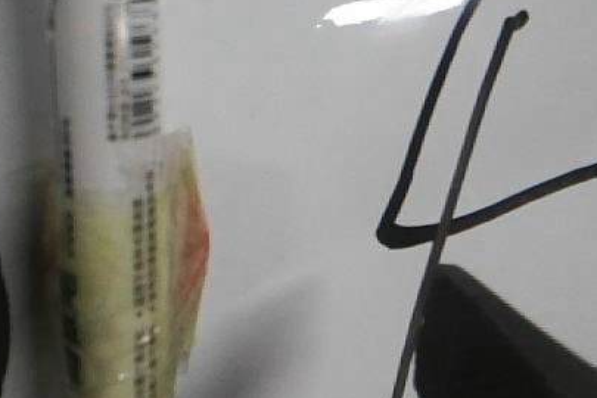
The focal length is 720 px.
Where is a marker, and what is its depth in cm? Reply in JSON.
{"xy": [103, 75], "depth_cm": 9.2}
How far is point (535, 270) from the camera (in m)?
0.166
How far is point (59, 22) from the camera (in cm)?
9.1
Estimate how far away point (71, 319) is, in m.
0.103
